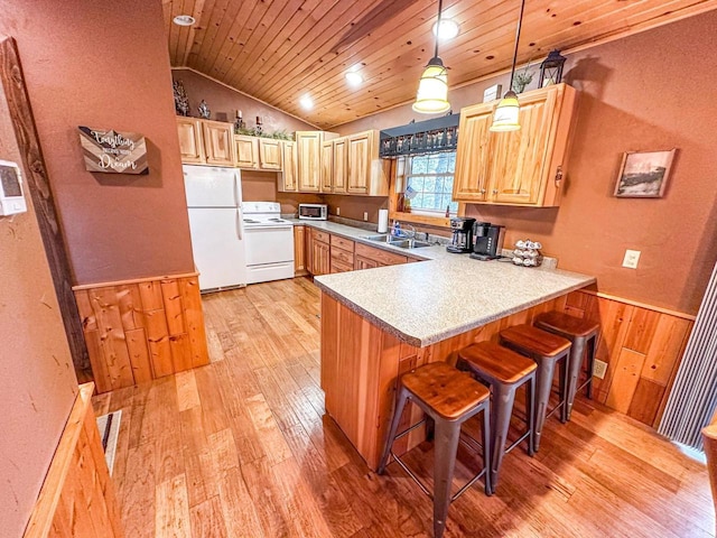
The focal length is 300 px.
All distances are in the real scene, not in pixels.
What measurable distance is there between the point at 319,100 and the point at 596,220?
3576mm

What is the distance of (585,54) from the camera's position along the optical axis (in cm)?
199

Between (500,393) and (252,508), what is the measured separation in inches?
50.6

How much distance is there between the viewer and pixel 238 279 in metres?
4.24

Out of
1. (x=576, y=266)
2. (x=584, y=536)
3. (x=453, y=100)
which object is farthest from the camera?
(x=453, y=100)

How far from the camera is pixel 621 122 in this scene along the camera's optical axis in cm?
191

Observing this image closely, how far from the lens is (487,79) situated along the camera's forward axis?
2.62 meters

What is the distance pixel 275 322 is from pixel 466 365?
227 cm

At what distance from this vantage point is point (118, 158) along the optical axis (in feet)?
6.11

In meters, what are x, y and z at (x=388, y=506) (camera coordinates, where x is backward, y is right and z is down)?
(-1.43, 0.14, 1.15)

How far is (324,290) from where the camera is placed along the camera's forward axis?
5.49 ft

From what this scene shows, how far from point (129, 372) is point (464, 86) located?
12.4ft

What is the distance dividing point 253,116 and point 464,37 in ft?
12.1

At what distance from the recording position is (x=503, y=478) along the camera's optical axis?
159cm

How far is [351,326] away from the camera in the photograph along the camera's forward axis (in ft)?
5.16

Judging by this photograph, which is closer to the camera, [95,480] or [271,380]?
[95,480]

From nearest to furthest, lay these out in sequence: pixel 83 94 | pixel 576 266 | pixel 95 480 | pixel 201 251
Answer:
pixel 95 480
pixel 83 94
pixel 576 266
pixel 201 251

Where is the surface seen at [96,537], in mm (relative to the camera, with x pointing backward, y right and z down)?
(-872, -771, 791)

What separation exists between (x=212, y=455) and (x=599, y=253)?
2.82 m

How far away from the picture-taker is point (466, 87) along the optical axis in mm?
2830

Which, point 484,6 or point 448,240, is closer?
point 484,6

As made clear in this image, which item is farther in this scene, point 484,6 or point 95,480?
point 484,6

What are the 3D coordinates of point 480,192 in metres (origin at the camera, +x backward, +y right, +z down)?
(-2.45, 1.01, -0.64)
